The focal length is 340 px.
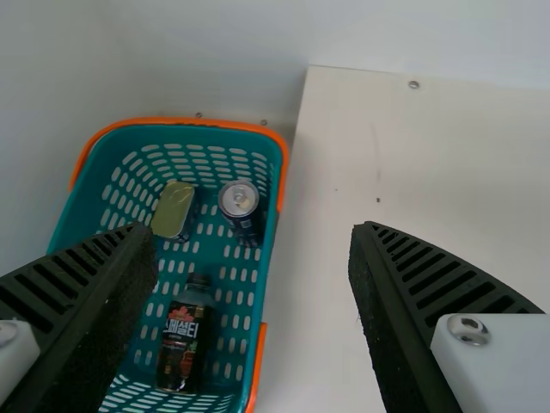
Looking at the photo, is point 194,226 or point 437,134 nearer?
point 437,134

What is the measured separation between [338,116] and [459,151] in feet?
0.585

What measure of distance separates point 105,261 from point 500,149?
53.0 cm

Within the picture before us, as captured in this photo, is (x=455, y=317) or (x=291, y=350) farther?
(x=291, y=350)

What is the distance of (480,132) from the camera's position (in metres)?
0.480

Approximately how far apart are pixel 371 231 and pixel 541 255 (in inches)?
16.70

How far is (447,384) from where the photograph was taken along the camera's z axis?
0.062 m

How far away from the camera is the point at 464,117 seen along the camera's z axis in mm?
491

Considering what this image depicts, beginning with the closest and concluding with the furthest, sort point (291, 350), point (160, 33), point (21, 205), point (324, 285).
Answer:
point (291, 350) → point (324, 285) → point (21, 205) → point (160, 33)

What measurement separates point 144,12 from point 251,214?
352 millimetres

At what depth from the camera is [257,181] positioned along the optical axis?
54.9 cm

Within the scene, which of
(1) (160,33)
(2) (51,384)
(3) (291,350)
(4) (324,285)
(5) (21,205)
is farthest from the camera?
(1) (160,33)

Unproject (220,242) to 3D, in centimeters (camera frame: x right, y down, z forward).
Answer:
(-9.5, 7.1, 58.5)

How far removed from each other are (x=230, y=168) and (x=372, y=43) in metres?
0.282

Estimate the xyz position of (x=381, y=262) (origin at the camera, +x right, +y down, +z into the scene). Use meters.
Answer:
(0.031, 0.018, 0.097)

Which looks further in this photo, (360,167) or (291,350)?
(360,167)

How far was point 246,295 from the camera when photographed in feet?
1.796

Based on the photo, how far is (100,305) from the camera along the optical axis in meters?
0.080

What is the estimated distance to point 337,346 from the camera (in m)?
0.384

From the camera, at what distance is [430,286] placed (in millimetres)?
85

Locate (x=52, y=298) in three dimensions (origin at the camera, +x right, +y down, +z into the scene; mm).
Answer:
(-53, 23, 79)

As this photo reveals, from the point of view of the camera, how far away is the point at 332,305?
15.81 inches

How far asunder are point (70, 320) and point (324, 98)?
19.57 inches
